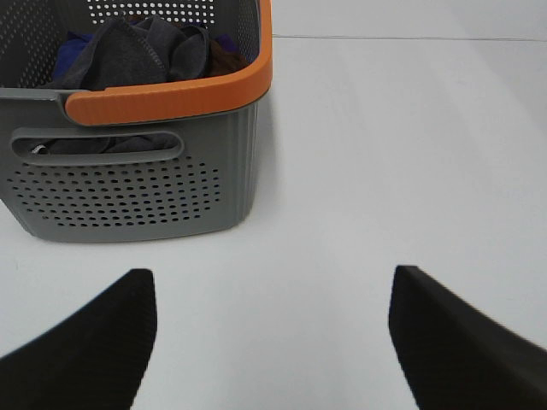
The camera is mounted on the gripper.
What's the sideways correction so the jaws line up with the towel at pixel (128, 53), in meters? left 0.138 meters
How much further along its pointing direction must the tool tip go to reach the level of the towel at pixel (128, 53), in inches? 13.6 inches
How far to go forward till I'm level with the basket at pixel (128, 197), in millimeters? 238 millimeters
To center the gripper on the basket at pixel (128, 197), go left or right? left
